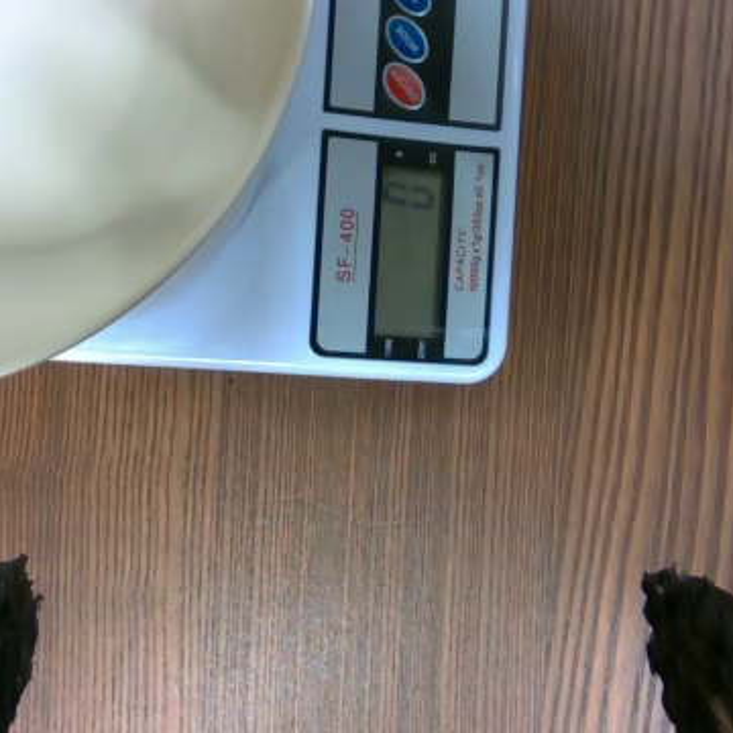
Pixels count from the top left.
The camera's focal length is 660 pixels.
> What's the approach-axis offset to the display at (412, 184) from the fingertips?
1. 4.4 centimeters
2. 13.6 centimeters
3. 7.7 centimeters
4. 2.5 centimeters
2. 13.6 centimeters
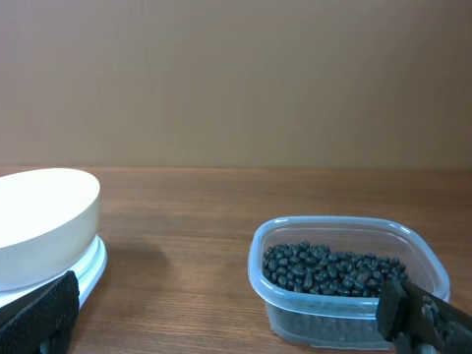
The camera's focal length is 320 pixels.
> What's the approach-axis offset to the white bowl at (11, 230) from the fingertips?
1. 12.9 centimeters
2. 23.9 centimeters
2. 23.9 centimeters
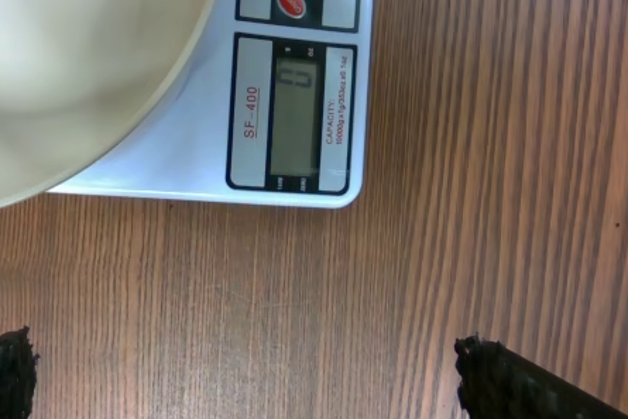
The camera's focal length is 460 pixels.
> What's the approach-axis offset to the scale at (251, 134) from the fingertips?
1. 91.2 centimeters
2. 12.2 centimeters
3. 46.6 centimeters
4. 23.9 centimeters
2. 12.2 centimeters
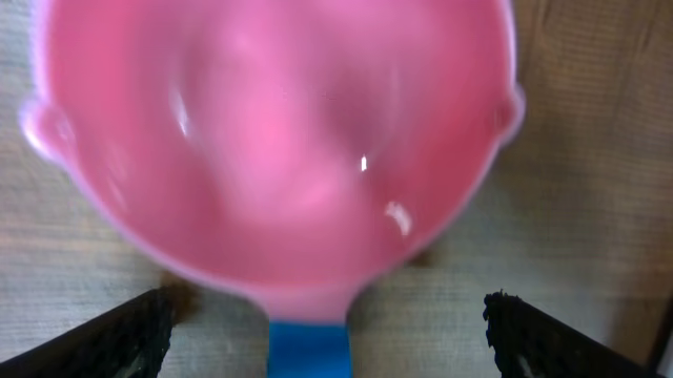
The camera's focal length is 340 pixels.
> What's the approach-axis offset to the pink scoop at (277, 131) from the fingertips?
1.8 centimeters
